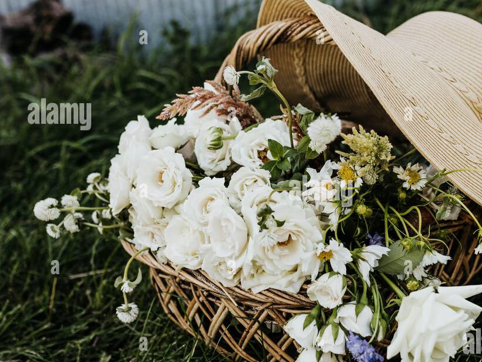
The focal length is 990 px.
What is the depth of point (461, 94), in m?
1.03
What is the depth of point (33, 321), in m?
1.19
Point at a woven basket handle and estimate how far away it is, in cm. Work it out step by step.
Position in the image: (272, 38)
Endpoints: (214, 76), (320, 23)
Apparent size = sqrt((320 - 214)^2 + (76 - 23)^2) = 119 px
Actual size ≈ 12.3 cm
Depth = focal length * actual size / apparent size = 990 * 12.3 / 119 = 102.3 cm
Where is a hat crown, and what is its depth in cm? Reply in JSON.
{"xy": [465, 62], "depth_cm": 106.0}
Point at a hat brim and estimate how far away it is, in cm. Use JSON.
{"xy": [434, 117], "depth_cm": 95.5}
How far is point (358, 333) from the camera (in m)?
0.91
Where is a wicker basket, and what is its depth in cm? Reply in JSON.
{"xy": [272, 308], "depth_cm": 93.4}
